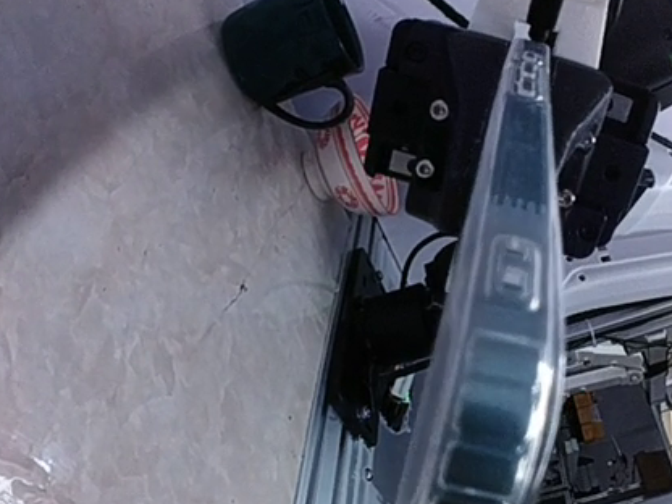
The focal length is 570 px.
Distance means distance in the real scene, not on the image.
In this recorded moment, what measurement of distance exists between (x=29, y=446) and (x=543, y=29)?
22.8 cm

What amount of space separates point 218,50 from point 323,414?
27.4cm

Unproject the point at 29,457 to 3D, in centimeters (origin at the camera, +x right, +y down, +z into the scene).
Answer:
(-10.4, 6.7, 16.4)

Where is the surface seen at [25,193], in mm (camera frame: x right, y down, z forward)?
(-121, -23, 199)

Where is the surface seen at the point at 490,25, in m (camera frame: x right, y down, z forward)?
(0.055, -0.084, 0.194)

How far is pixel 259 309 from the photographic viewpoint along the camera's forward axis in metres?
0.351

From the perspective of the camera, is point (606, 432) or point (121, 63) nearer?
point (121, 63)

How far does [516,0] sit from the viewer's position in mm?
180

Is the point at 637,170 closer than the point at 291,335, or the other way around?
the point at 637,170

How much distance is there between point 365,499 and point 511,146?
369 millimetres

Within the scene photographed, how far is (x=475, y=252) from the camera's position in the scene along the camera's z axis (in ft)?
0.197

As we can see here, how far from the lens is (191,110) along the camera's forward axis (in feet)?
1.126

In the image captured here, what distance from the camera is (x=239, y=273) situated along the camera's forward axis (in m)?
0.341

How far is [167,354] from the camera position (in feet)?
0.831

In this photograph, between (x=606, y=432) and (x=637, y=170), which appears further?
(x=606, y=432)

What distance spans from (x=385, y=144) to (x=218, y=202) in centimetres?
16.2

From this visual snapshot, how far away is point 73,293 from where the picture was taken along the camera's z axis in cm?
21.0

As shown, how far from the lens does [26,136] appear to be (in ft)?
0.676

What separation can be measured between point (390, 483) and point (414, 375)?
0.512 ft

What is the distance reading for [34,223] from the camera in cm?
20.0

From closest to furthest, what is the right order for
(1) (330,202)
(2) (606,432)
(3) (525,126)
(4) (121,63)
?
1. (3) (525,126)
2. (4) (121,63)
3. (1) (330,202)
4. (2) (606,432)

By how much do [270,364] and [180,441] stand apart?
10.6 cm

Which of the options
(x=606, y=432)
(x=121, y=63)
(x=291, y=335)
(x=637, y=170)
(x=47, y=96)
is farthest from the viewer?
(x=606, y=432)
